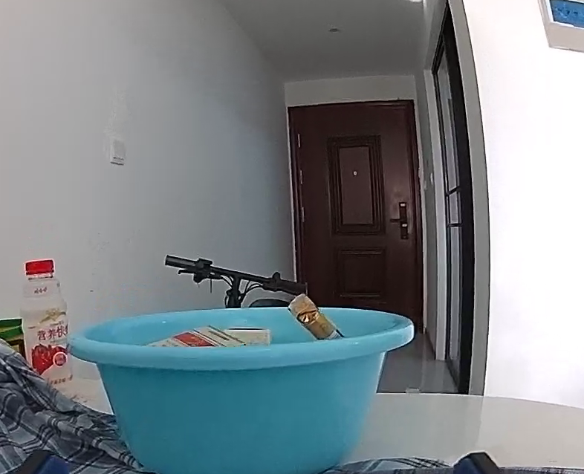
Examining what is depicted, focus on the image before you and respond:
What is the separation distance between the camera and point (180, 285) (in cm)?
197.1

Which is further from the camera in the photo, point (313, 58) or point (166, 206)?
point (313, 58)

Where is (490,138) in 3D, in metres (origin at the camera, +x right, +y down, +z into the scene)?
(0.695, -0.369, 1.487)

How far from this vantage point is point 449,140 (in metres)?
2.99

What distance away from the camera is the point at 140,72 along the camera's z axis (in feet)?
5.53

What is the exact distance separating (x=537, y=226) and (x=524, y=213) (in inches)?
2.53

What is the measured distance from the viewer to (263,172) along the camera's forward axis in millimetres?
3440

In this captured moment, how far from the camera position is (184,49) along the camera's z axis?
2110 millimetres

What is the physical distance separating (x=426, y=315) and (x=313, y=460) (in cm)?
397.9

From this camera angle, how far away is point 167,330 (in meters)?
0.49

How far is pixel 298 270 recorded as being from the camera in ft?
14.45

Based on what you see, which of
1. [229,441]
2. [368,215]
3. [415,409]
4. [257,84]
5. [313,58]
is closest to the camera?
[229,441]

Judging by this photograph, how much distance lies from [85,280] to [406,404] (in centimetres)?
111.1

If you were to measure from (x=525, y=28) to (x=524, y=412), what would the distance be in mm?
1542

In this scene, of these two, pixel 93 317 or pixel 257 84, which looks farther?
pixel 257 84

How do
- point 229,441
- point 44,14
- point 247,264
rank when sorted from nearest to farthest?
point 229,441 → point 44,14 → point 247,264

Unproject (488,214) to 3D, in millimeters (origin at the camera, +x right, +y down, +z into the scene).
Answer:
(684, -101, 1497)

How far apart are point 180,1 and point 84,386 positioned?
81.65 inches

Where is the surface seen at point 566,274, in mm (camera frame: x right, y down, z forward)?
(989, 90, 1430)

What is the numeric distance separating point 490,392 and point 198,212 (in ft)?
5.02

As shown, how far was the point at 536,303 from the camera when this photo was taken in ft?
4.78

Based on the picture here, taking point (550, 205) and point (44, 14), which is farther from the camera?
point (550, 205)

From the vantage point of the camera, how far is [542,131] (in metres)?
1.44
